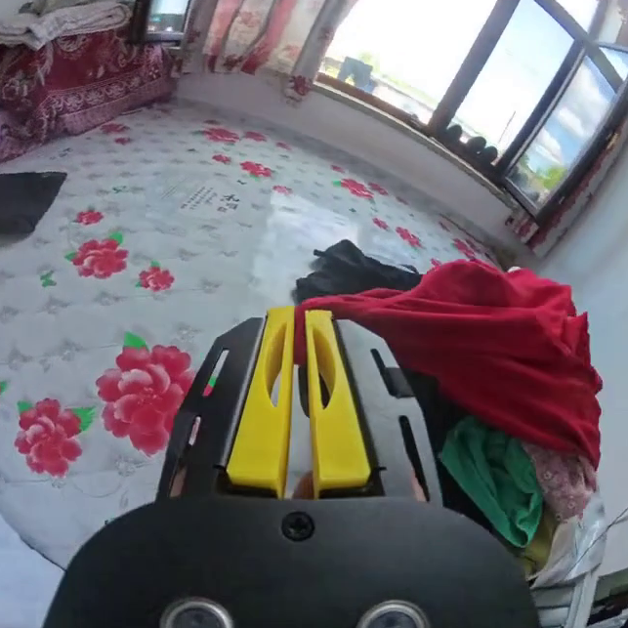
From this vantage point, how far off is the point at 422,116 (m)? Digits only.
1.517
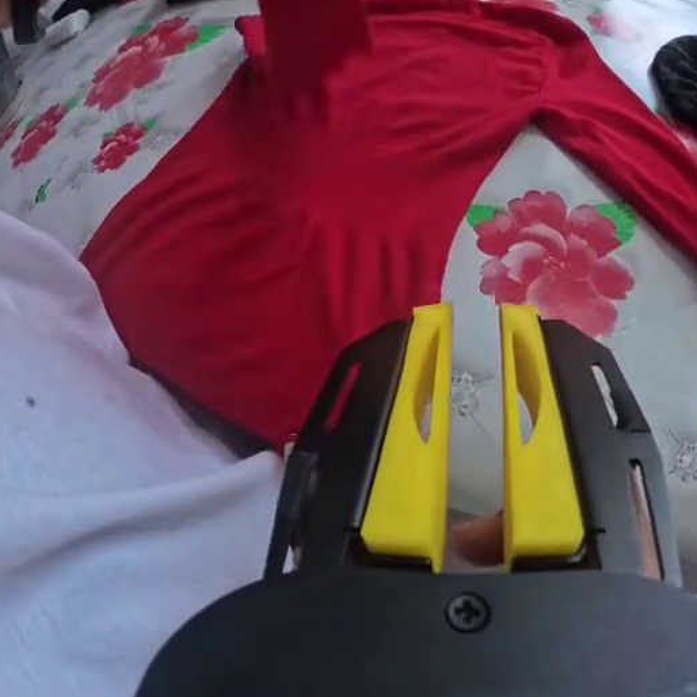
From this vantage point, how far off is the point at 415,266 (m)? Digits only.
0.269
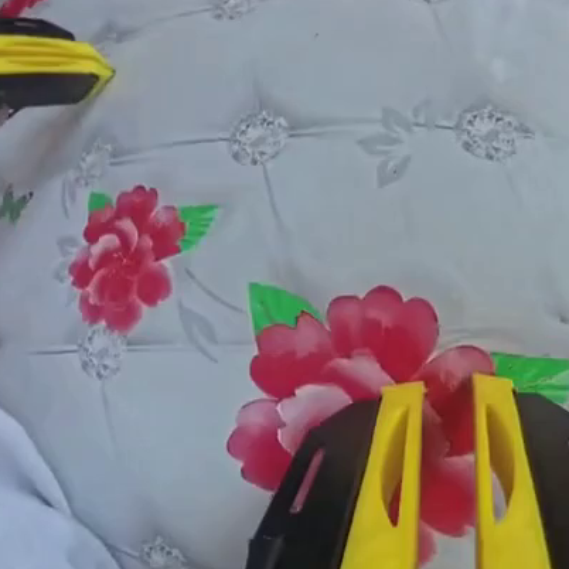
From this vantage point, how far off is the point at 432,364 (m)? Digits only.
0.129
